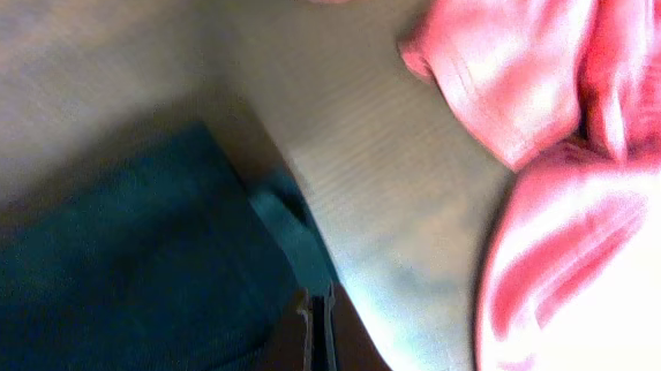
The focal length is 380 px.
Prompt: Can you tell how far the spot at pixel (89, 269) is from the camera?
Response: around 7.3 inches

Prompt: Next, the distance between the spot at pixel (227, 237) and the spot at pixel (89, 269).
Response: around 2.8 inches

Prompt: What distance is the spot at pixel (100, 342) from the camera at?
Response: around 7.5 inches

